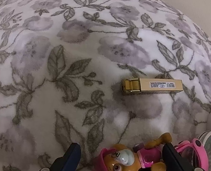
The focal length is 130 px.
**Camera distance of point (25, 61) in cm? Roughly is fine. Return JSON.**
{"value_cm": 16}

**Figure out whether the gold rectangular case at (152, 87) or point (114, 168) is nearer the camera. Return JSON.**
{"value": "point (114, 168)"}

**Is point (51, 121) less than 5.5 cm out from the lens? Return JSON.**
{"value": false}

**Checking: how far is point (151, 3) from my camera right now in cm? Roughly is fine. Return JSON.**
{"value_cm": 28}

**Find the distance between point (188, 90) and the camera. I need it in cm. Roughly is fine. Return JSON.**
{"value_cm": 17}

**Which is the more distant of point (94, 134) and point (80, 56)? Return JSON.**
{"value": "point (80, 56)"}

**What distance is there between point (188, 90) and the gold rectangular case at (152, 87) in cm? Roughly is fine. Return JSON.**
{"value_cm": 8}

**Taking depth into account, what's the distance between point (94, 134) and point (80, 56) in cm? Roughly is fine. Return JSON.**
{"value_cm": 10}

